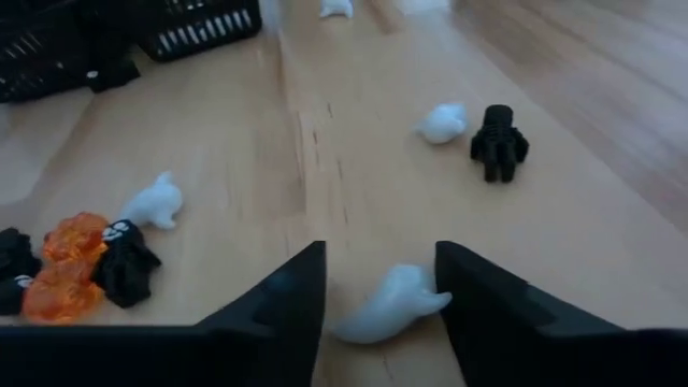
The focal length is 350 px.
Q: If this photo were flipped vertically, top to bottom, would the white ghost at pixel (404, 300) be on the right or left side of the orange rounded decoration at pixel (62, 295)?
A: right
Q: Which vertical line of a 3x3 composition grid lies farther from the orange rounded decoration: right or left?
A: right
